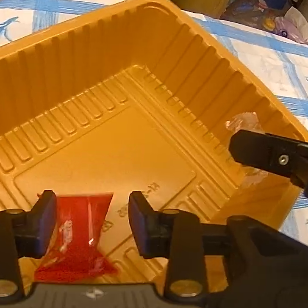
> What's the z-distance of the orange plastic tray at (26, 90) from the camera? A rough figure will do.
The depth is 22 centimetres.
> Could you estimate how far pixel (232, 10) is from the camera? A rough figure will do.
Somewhere near 91 centimetres.
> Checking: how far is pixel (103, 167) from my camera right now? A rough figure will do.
Around 25 centimetres.
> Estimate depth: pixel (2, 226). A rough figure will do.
Maybe 8 centimetres.
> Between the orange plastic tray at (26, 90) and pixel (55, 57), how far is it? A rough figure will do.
3 centimetres
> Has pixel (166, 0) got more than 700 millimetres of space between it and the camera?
No.
